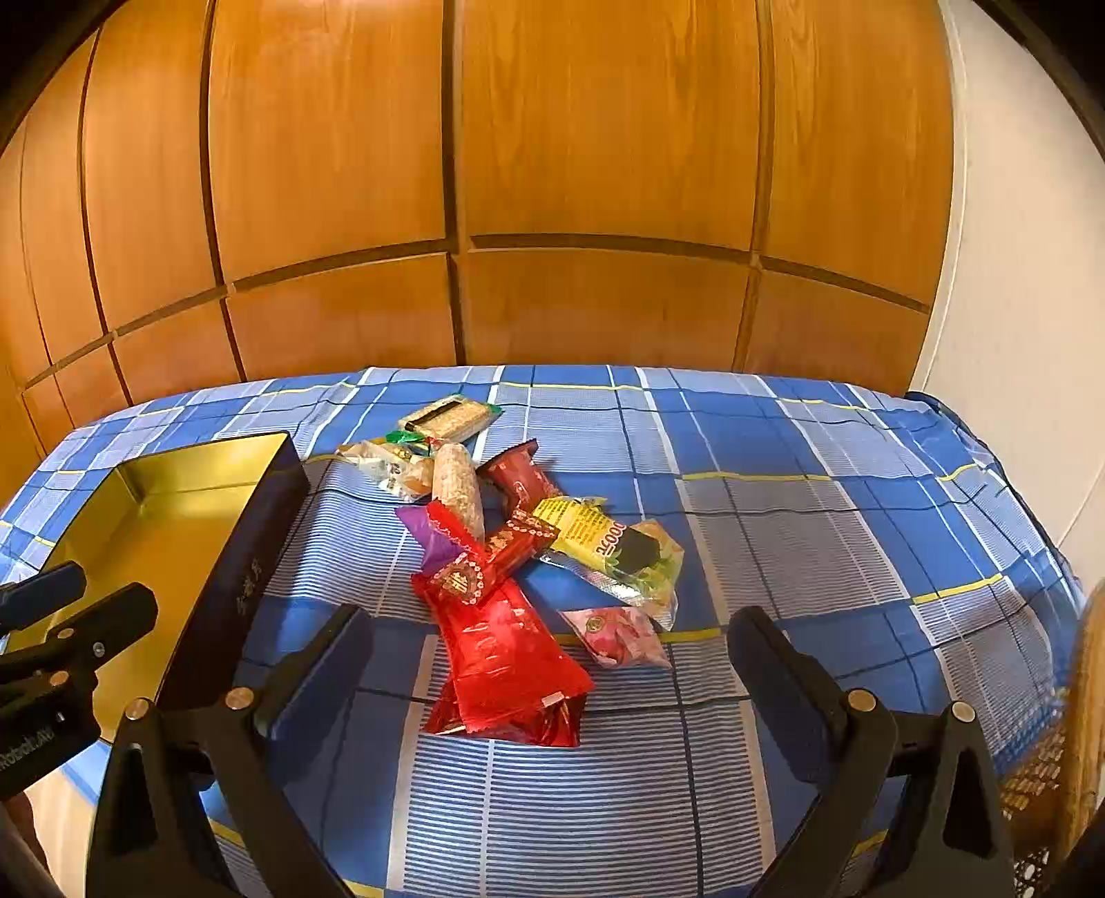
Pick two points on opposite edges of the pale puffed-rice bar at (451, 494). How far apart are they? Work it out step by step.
Actual size ~ 3.1 cm
Opposite edges: (431, 498), (479, 489)
Size in pixels = sqrt((479 - 431)**2 + (498 - 489)**2) = 49 px
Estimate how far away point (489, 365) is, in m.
0.561
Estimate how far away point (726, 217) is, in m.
0.424
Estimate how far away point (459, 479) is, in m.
0.258
